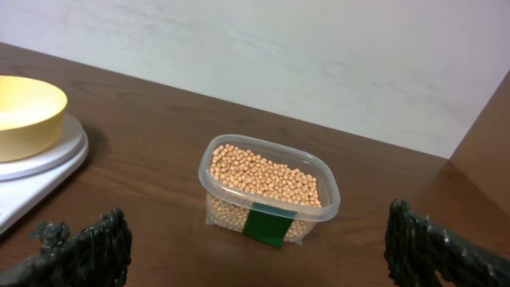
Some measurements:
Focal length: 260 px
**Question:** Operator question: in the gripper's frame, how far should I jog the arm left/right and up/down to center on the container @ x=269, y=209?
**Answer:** The in-plane displacement from the gripper axis to the container @ x=269, y=209 amounts to 0.6 inches to the right and 3.7 inches down.

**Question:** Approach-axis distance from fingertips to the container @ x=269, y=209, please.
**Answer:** The remaining forward travel before the fingers are even with the container @ x=269, y=209 is 5.2 inches.

